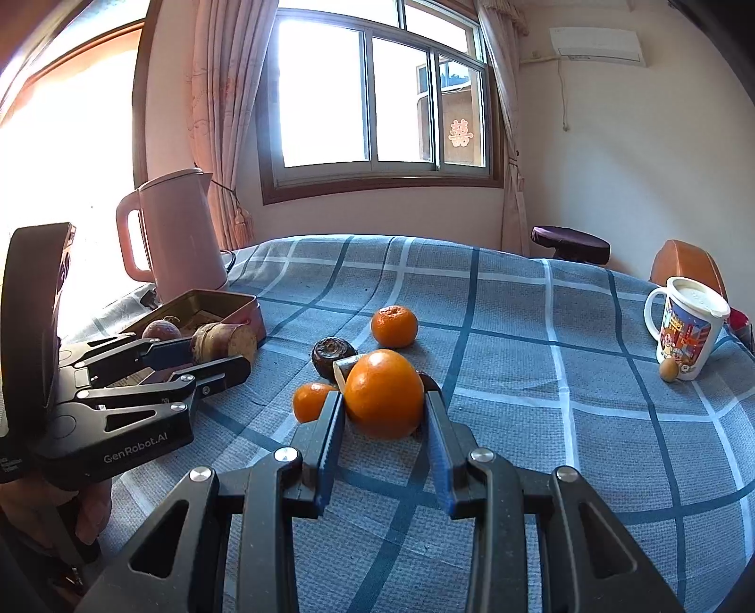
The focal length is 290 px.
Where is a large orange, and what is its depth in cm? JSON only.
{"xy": [385, 394], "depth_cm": 10.8}
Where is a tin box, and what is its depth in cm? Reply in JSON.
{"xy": [213, 302], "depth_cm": 35.1}
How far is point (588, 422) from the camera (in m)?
0.18
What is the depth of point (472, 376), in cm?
24.9
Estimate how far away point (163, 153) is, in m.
0.74
